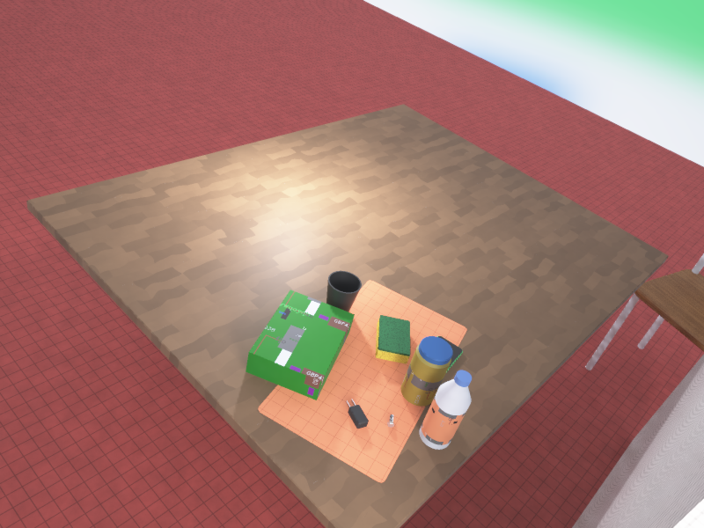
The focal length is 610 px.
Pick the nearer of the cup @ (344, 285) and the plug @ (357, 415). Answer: The plug
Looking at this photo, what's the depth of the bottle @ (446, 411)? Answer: Roughly 1.14 metres
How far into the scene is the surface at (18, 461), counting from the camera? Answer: Roughly 1.77 metres
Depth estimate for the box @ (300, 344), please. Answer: Roughly 1.27 metres
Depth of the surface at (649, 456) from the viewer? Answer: Roughly 1.31 metres
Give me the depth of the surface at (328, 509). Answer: Roughly 1.06 metres
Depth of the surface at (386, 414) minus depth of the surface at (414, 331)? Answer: Roughly -0.22 metres
